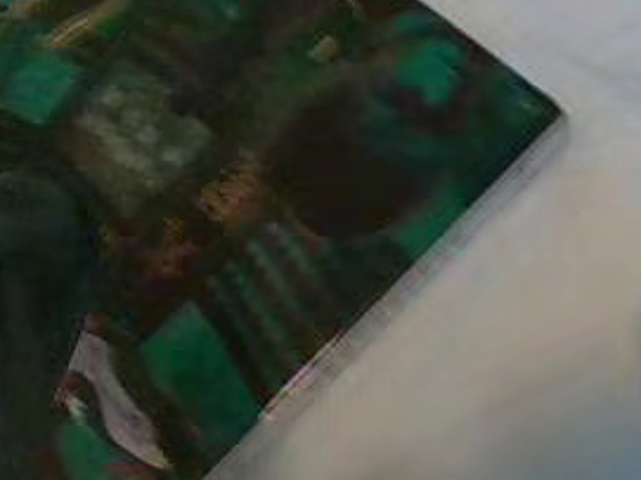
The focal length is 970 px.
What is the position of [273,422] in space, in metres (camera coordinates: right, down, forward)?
(-0.008, 0.029, 0.164)

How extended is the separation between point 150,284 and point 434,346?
2.01 inches

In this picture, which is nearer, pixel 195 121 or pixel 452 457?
pixel 452 457

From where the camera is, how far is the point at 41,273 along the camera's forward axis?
87 mm

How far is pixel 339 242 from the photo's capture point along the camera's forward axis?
171 mm

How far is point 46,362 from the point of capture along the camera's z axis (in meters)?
0.092

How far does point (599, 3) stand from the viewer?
0.597 ft

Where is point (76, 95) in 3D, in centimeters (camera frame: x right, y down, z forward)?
(-4.9, -2.9, 19.4)

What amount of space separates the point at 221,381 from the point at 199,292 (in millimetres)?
16

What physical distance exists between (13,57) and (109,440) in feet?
0.279

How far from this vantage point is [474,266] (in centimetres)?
16.7

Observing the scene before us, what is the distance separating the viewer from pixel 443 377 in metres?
0.161

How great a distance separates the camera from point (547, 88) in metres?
0.176

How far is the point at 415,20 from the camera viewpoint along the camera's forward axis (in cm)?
18.3

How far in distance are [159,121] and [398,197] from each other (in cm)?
5.0

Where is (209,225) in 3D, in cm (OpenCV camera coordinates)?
(-2.0, -0.3, 17.7)

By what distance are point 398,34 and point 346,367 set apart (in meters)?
0.064

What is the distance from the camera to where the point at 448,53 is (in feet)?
0.588

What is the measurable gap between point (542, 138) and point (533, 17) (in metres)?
0.029
